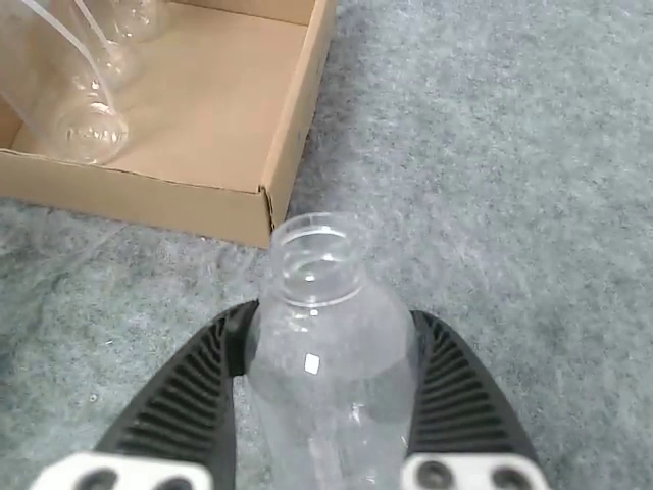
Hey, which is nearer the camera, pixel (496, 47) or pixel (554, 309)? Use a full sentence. Comparing pixel (496, 47) and pixel (554, 309), the smaller distance from the camera belongs to pixel (554, 309).
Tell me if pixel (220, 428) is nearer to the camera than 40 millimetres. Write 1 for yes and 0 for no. 0
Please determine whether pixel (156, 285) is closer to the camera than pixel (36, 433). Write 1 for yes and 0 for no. 0
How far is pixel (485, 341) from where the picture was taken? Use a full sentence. From the viewpoint of this photo, pixel (485, 341) is 226 millimetres away.
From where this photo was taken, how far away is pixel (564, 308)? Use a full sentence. The range from the camera to pixel (564, 308) is 236 millimetres.
